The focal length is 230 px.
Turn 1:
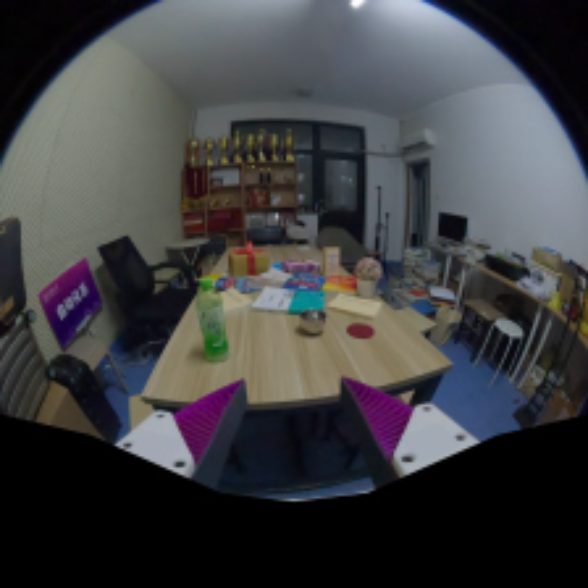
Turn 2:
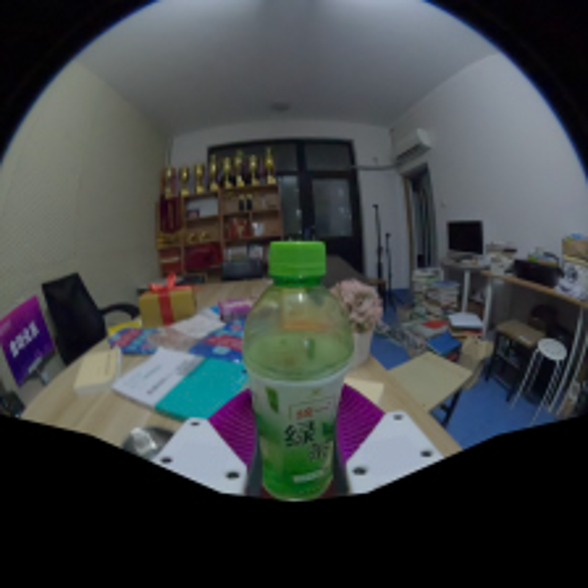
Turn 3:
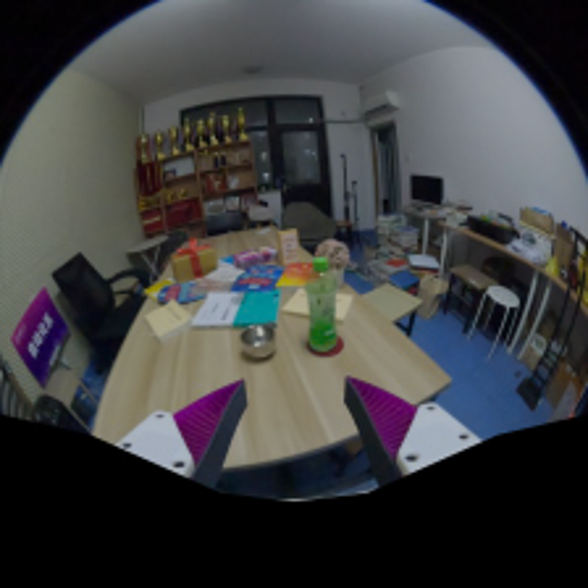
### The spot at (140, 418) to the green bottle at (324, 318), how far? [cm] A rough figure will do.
That's roughly 45 cm.

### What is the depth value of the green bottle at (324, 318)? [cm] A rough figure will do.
The green bottle at (324, 318) sits about 47 cm away.

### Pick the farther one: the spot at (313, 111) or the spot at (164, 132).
The spot at (313, 111).

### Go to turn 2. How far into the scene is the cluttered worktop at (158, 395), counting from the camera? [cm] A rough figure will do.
I'd estimate 31 cm.

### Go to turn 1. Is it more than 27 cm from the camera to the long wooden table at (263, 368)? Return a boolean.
true

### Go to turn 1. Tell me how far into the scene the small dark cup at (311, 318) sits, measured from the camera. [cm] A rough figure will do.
I'd estimate 70 cm.

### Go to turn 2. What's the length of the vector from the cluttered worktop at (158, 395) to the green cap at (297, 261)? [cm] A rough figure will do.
roughly 36 cm

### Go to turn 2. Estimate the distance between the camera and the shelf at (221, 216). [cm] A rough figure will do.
Roughly 264 cm.

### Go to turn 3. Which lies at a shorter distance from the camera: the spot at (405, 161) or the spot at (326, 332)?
The spot at (326, 332) is in front.

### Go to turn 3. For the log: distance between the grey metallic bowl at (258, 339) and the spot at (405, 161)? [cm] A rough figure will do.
That's roughly 301 cm.

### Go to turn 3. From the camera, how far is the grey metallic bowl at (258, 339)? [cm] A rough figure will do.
It's about 55 cm away.

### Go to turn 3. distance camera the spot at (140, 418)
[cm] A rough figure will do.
About 33 cm.

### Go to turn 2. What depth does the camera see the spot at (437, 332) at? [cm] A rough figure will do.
Estimated at 153 cm.

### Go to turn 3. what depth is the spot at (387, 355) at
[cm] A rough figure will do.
Somewhere near 46 cm.

